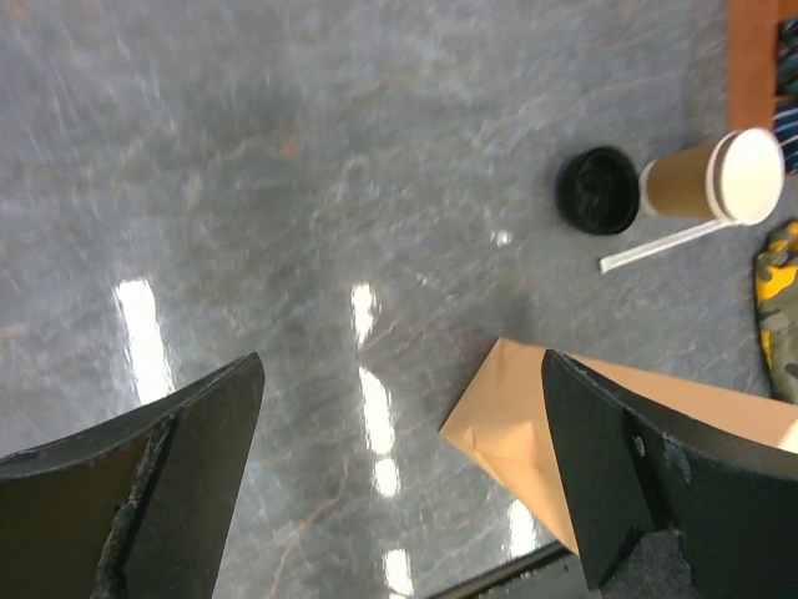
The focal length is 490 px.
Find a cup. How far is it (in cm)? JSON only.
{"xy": [727, 180], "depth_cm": 44.7}
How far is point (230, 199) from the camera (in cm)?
36.9
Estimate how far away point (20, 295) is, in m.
0.322
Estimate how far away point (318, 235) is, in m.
0.400
